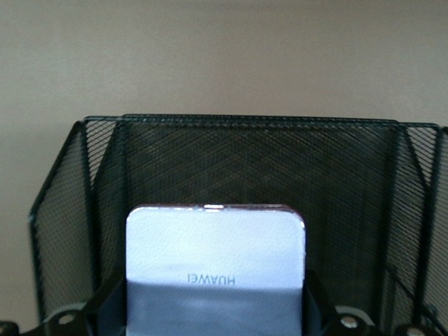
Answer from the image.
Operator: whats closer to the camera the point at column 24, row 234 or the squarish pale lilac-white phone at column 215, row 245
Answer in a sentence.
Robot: In the depth comparison of the point at column 24, row 234 and the squarish pale lilac-white phone at column 215, row 245, the closer one is the squarish pale lilac-white phone at column 215, row 245.
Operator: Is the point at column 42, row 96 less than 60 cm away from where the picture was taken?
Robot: yes
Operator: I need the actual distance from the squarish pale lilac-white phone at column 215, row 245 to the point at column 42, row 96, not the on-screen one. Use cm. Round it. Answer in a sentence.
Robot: A string stretched from the squarish pale lilac-white phone at column 215, row 245 to the point at column 42, row 96 would measure 23 cm.
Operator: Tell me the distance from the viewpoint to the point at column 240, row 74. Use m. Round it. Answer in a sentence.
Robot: The z-distance from the camera to the point at column 240, row 74 is 0.27 m.
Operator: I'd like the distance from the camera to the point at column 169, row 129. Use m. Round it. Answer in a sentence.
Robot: The point at column 169, row 129 has a depth from the camera of 0.28 m.
